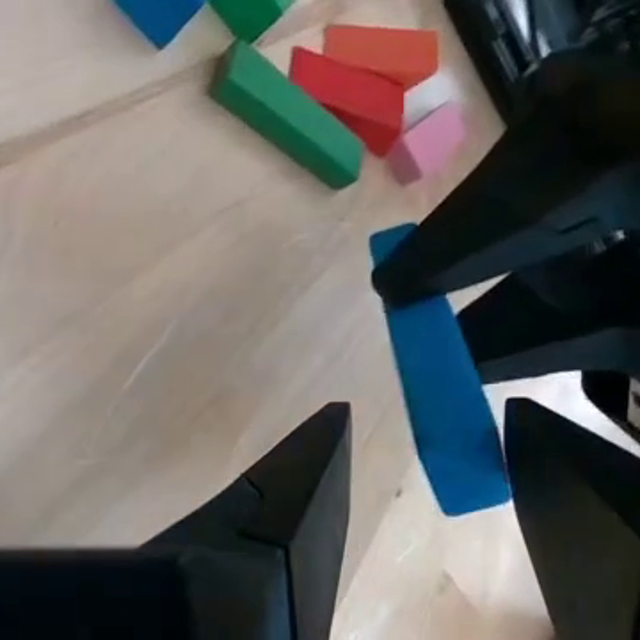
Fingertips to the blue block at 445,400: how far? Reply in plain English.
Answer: Around 0.6 centimeters, I'd say.
